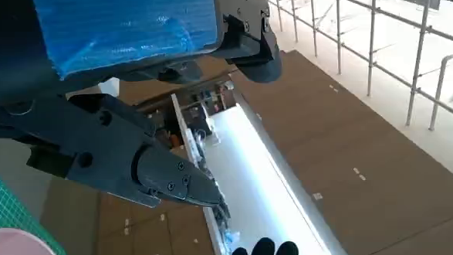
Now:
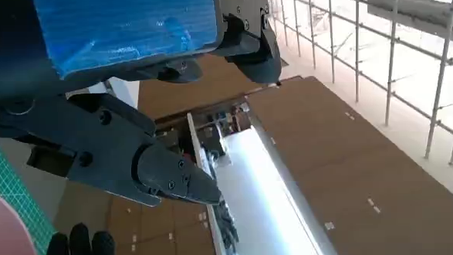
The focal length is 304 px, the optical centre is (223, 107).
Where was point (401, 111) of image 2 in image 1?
[383, 81]
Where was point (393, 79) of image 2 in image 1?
[374, 50]
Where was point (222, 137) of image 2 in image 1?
[208, 117]
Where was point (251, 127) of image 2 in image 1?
[237, 104]
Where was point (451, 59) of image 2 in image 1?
[430, 26]
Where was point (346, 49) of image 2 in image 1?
[328, 22]
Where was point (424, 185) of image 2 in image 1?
[406, 151]
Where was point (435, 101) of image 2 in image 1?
[415, 69]
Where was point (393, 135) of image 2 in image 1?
[376, 105]
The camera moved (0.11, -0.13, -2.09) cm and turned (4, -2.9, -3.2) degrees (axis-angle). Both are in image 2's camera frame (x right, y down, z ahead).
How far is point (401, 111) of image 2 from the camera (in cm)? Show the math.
Same point in image 1: (383, 81)
Lens distortion: small
With the camera's turn undone = (383, 81) rotated by (-4, 2.9, 3.2) degrees = (403, 111)
Disparity in x = 403 - 401 = 2 px, too small to triangulate
Estimated depth ≈ 312.0 cm
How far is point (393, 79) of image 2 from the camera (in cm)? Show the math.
Same point in image 1: (374, 50)
Lens distortion: small
With the camera's turn undone = (374, 50) rotated by (-4, 2.9, 3.2) degrees = (395, 80)
Disparity in x = 395 - 393 = 2 px, too small to triangulate
Estimated depth ≈ 311.6 cm
